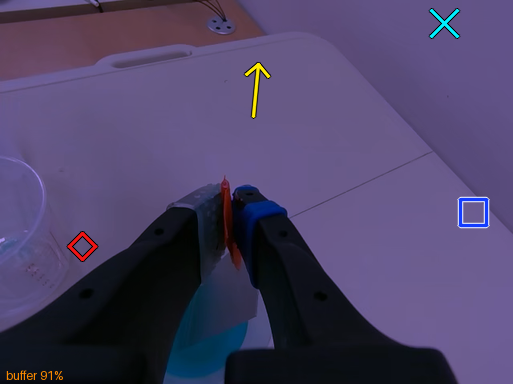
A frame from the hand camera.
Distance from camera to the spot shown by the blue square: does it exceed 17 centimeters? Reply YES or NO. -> YES
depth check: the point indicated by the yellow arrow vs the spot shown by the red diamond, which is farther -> the point indicated by the yellow arrow
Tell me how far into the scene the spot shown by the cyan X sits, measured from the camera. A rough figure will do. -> 46 centimeters
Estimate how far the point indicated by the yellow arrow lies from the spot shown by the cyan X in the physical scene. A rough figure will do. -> 29 centimeters
